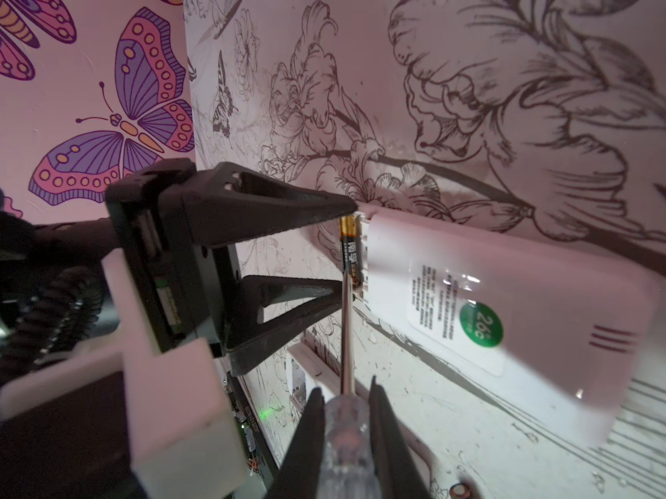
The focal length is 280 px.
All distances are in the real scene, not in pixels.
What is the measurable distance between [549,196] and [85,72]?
1.791ft

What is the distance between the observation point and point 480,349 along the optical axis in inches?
4.04

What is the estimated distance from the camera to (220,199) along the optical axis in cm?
11.9

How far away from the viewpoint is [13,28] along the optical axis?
34.0 centimetres

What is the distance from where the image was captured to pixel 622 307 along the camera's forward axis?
0.234 feet

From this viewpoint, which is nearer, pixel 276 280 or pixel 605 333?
pixel 605 333

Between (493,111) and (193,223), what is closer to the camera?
(493,111)

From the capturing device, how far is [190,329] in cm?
13.9

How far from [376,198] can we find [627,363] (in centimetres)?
11.3

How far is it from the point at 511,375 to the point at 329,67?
0.555ft

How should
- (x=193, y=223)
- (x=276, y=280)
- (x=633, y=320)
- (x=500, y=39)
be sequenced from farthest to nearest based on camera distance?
(x=276, y=280) → (x=193, y=223) → (x=500, y=39) → (x=633, y=320)

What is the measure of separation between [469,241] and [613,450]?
0.08 meters

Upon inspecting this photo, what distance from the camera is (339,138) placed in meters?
0.17

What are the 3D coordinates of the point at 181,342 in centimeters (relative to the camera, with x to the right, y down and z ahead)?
(-7.3, 4.2, 14.2)

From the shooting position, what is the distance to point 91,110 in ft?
1.35

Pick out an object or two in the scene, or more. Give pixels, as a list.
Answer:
- clear-handled screwdriver (346,436)

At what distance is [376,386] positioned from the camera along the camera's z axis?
0.09 metres

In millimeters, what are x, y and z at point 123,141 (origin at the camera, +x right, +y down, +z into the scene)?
(-324, -158, 449)
